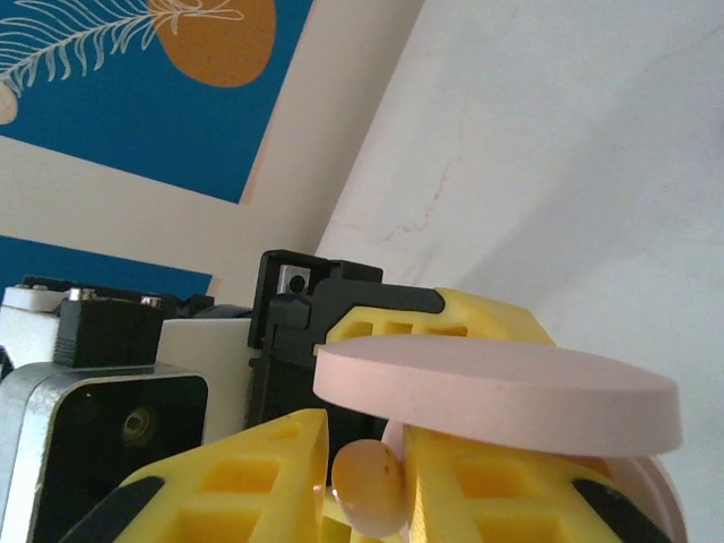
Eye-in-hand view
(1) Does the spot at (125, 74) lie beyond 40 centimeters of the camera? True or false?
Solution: true
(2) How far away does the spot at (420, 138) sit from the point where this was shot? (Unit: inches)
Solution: I'd say 22.3 inches.
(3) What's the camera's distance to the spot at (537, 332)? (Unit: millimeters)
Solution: I'd say 106 millimeters.
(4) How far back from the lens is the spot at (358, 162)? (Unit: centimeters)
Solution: It's roughly 67.4 centimeters from the lens.
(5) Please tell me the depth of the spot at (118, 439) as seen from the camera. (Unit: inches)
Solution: Close to 3.7 inches.
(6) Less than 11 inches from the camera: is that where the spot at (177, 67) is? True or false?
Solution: false
